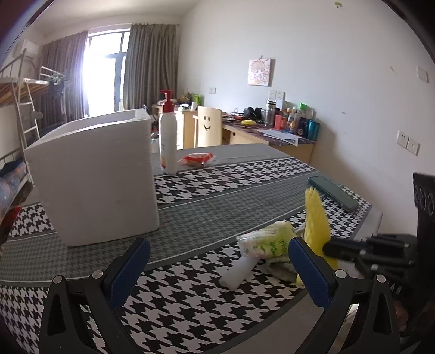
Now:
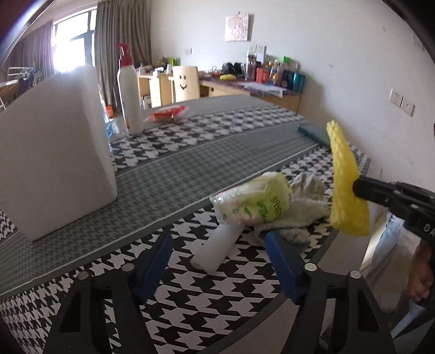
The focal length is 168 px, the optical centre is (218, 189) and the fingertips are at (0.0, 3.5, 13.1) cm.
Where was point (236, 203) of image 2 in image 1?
[256, 242]
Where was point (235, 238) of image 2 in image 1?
[251, 267]
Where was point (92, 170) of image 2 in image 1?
[144, 200]
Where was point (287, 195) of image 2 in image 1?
[292, 239]
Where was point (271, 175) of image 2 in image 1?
[282, 223]
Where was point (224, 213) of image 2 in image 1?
[247, 248]
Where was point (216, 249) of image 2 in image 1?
[237, 273]
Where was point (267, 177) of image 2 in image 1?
[278, 225]
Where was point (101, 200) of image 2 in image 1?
[146, 227]
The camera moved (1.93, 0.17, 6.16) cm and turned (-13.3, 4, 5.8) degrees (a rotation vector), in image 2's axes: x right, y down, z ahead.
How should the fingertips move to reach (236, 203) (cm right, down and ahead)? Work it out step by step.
In image 1: (256, 242)
Lens distortion: small
Corrected for the turn = (256, 242) rotated by (13.3, -4, -5.8) degrees = (245, 198)
Parallax in x = 245 - 236 = 9 px, too small to triangulate
Depth ≈ 13.7 cm
Right of the camera = (x - centre x) × depth / focal length = (236 - 218) × 13.7 / 168 = 1.5 cm
Down from the camera = (y - centre y) × depth / focal length = (203 - 189) × 13.7 / 168 = 1.1 cm
From the fingertips = (right, down, depth) - fingertips = (1.5, 1.1, 13.7) - (0.0, 3.5, 13.1) = (1.5, -2.4, 0.6) cm
Between the fingers? no
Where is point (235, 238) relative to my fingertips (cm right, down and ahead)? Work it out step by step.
In image 1: (251, 267)
Lens distortion: too large to triangulate
Depth ≈ 14.3 cm
Right of the camera = (x - centre x) × depth / focal length = (235 - 218) × 14.3 / 168 = 1.4 cm
Down from the camera = (y - centre y) × depth / focal length = (238 - 189) × 14.3 / 168 = 4.2 cm
From the fingertips = (right, down, depth) - fingertips = (1.4, 4.2, 14.3) - (0.0, 3.5, 13.1) = (1.4, 0.7, 1.2) cm
Between the fingers? maybe
